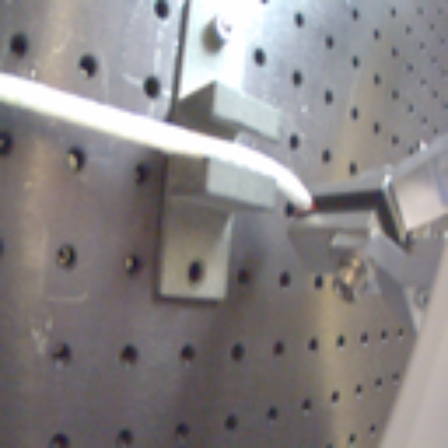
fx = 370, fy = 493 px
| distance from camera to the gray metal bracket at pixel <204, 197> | 12.5 cm. |
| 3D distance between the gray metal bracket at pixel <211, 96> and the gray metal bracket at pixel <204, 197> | 2.7 cm. |
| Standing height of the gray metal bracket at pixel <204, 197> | 2.8 cm. |
